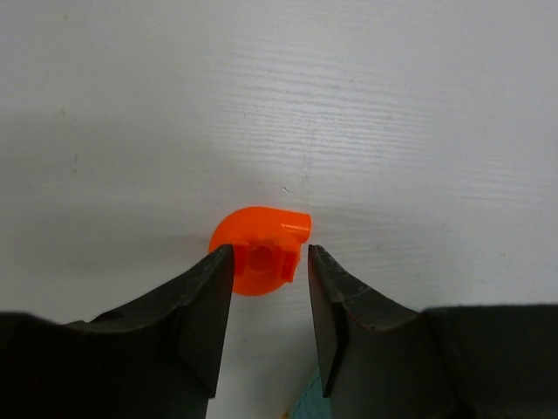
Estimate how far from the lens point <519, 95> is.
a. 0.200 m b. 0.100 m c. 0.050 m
a.
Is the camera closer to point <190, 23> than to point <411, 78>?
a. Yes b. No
a.
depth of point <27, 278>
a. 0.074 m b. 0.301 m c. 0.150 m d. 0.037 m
c.
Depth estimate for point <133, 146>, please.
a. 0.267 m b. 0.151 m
b.
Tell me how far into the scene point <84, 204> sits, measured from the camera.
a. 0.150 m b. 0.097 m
a.
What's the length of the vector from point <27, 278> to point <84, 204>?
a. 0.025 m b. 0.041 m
b.
